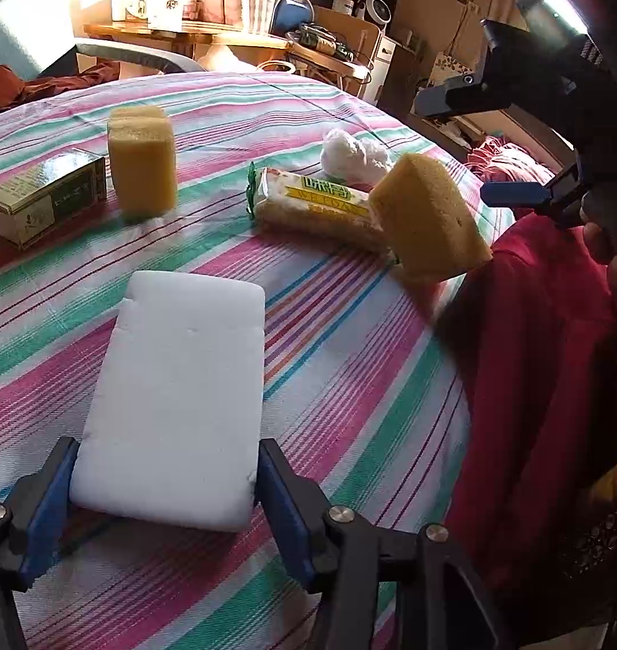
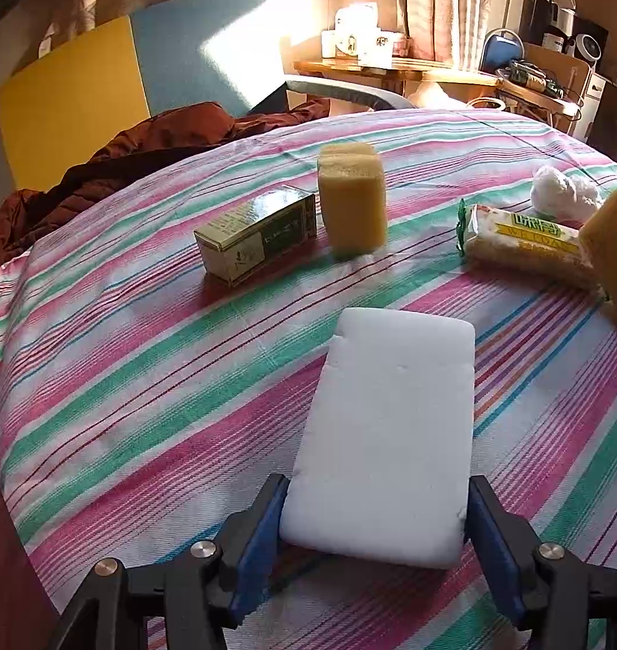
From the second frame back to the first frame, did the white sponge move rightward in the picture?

no

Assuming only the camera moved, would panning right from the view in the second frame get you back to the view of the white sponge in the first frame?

yes

